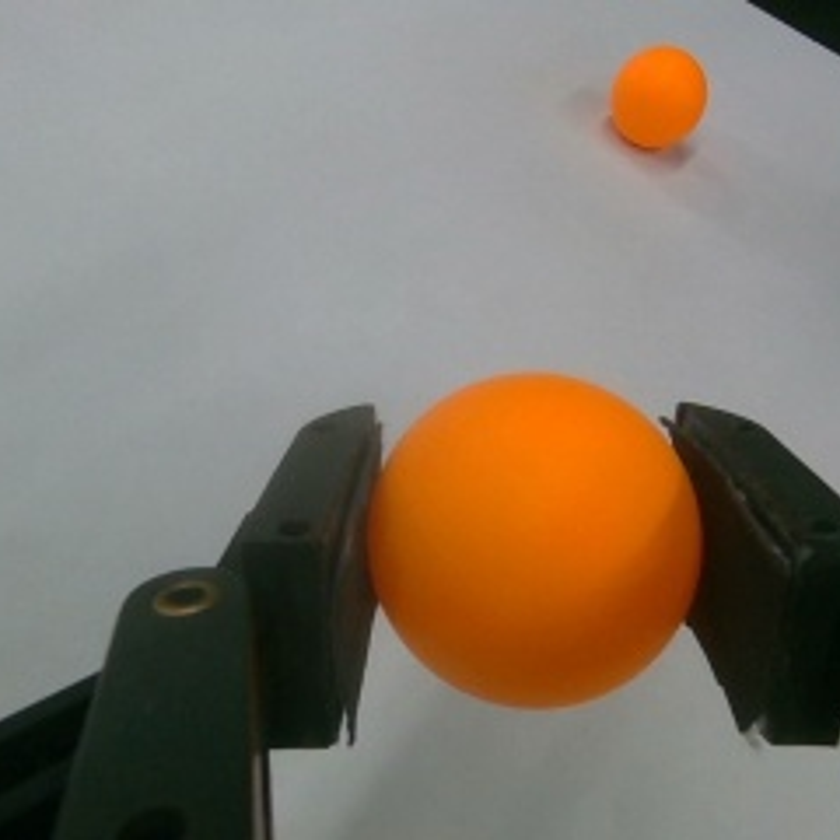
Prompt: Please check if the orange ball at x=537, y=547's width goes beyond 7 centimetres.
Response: No.

